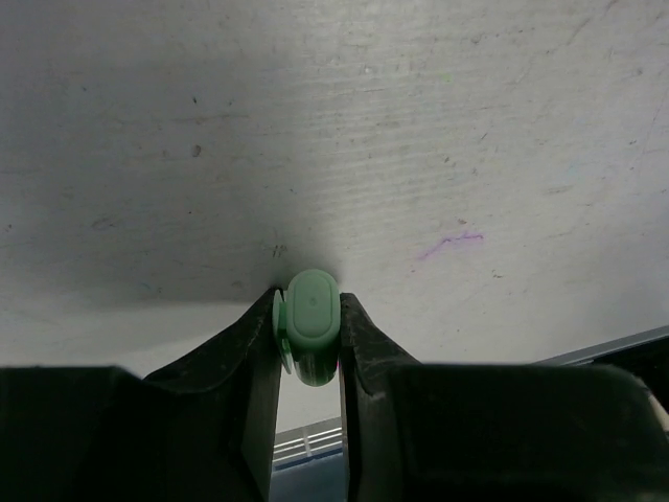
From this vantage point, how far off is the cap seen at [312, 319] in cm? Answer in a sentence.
The camera is 10.8 centimeters from the cap seen at [312, 319].

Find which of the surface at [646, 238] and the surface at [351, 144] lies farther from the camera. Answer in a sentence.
The surface at [646, 238] sits farther back.

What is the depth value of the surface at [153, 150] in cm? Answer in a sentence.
That's 9.1 centimeters.

